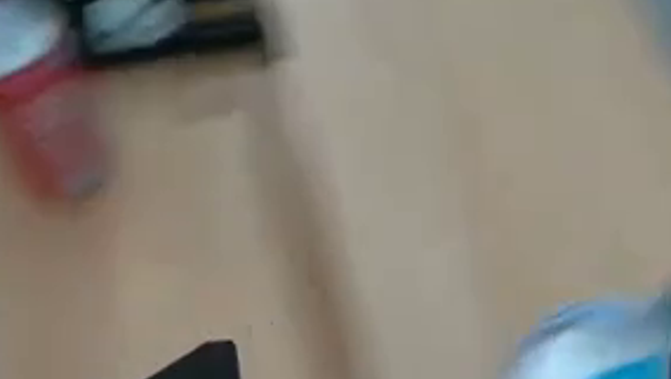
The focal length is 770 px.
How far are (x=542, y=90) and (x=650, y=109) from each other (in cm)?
5.4

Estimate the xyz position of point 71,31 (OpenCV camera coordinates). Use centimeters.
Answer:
(-18.1, -10.8, 54.9)

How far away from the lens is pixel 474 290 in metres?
0.321

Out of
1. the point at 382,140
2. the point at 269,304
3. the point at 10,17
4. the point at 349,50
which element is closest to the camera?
the point at 382,140

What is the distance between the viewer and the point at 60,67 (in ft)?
1.412

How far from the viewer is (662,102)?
0.375 metres

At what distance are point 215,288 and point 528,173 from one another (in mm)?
222

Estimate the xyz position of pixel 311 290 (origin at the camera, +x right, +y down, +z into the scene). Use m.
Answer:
(-0.014, 0.065, 0.483)

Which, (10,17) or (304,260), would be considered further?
(304,260)

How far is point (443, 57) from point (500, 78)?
0.031 metres

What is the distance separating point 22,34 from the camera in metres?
0.431

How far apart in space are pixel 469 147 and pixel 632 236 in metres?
0.085

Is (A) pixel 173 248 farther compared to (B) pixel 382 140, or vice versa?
(A) pixel 173 248

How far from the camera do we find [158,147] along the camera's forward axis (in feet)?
1.774

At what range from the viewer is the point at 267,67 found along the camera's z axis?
58.0 centimetres

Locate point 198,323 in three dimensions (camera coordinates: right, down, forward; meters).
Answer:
(-0.083, 0.083, 0.471)

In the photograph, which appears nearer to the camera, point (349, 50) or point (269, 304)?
point (349, 50)

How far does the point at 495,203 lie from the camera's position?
34.5cm

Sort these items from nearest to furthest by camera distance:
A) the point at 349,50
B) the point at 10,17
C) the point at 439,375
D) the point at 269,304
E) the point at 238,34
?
the point at 439,375 → the point at 349,50 → the point at 10,17 → the point at 269,304 → the point at 238,34

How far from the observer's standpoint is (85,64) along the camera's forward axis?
57.0cm

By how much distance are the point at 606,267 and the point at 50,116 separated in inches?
12.31

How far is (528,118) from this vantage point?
0.371 m

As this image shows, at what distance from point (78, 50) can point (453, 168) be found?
1.067 ft
